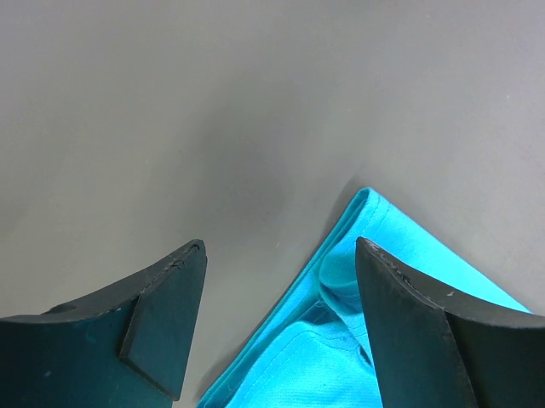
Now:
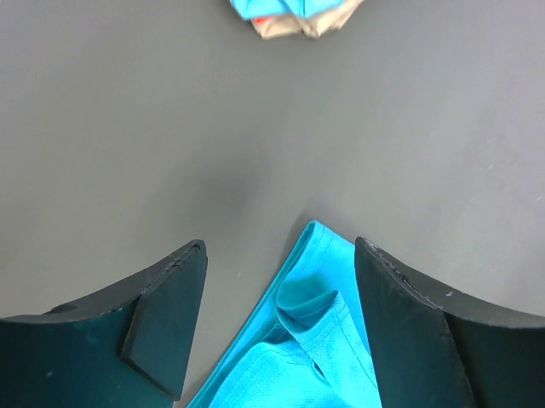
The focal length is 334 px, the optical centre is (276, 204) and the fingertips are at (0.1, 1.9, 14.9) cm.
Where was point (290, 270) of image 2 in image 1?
[338, 242]
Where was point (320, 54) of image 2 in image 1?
out of view
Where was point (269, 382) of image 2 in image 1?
[304, 364]
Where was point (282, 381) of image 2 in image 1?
[319, 364]
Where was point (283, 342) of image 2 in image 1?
[327, 324]
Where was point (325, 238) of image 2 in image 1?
[381, 208]
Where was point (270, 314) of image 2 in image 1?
[310, 291]
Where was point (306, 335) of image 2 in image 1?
[358, 318]
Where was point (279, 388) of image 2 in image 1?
[315, 371]
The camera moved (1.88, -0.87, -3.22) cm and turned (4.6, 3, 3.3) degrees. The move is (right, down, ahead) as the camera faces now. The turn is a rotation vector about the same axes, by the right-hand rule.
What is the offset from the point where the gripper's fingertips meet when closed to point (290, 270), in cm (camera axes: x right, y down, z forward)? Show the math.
Match in image 1: (338, 242)
Lens distortion: small
Without the rotation = (338, 242) rotated by (-4.6, -3, -3.3) degrees = (324, 266)
Disparity in x = 324 - 290 = 34 px
Pixels from centre = 324 - 276 = 48 px
Depth = (focal length * move right - pixels from centre * move ahead) / disparity = (334 * 1.88 - 48 * (-3.22)) / 34 = (627.92 - (-154.56)) / 34 = 782.48 / 34 = 23.0 cm
Right of the camera = (x - centre x) * depth / focal length = (290 - 276) * 23.0 / 334 = 1.0 cm
Down from the camera = (y - centre y) * depth / focal length = (270 - 204) * 23.0 / 334 = 4.5 cm
From the fingertips = (right, down, depth) - fingertips = (1.0, 4.5, 23.0) - (0.1, 1.9, 14.9) = (0.9, 2.6, 8.1) cm
Between the fingers? no
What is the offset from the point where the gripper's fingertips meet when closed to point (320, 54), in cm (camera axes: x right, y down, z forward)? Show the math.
Match in image 1: out of view, so can't triangulate
Estimated depth ≈ 27.5 cm
Right of the camera ≈ 3.6 cm
Down from the camera ≈ -12.5 cm
From the fingertips = (right, down, depth) - fingertips = (3.6, -12.5, 27.5) - (0.1, 1.9, 14.9) = (3.5, -14.4, 12.6) cm
Between the fingers? no
